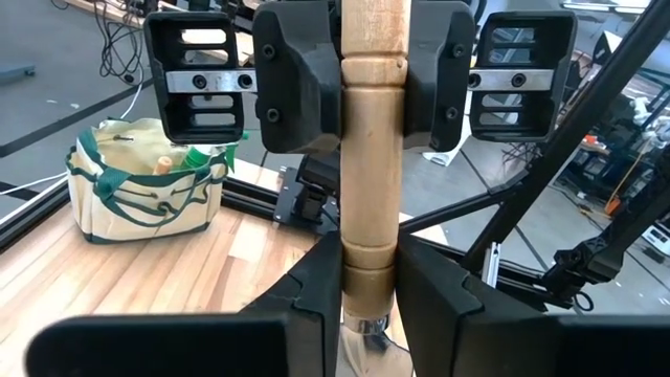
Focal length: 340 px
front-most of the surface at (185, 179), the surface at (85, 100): The surface at (185, 179)
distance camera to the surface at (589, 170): 4923 millimeters
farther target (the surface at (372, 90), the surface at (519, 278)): The surface at (519, 278)
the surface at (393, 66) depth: 85 millimeters
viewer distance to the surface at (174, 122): 160 millimeters
